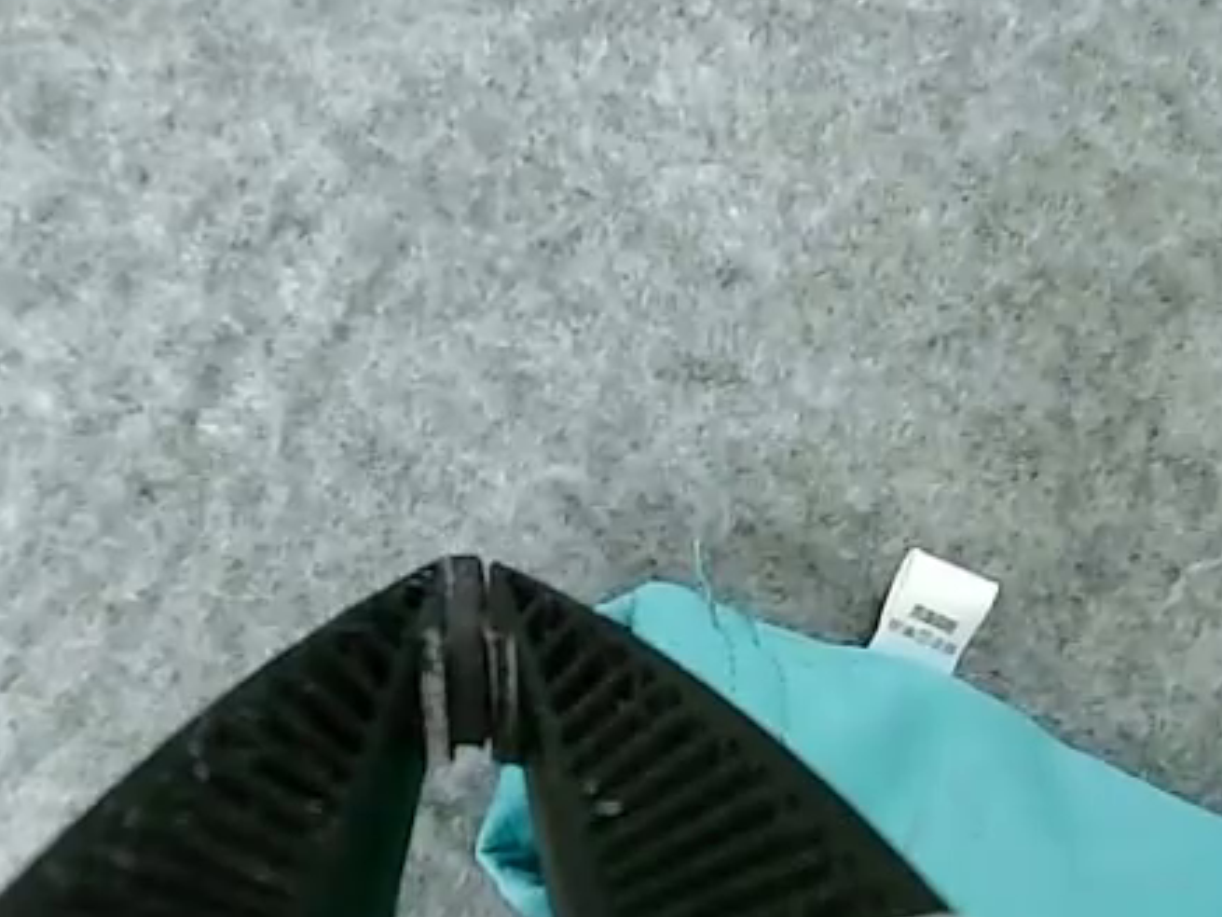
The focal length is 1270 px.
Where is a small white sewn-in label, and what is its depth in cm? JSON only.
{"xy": [932, 608], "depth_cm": 17.1}
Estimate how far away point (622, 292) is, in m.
0.166
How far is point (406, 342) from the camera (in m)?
0.162
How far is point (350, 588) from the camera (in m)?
0.162
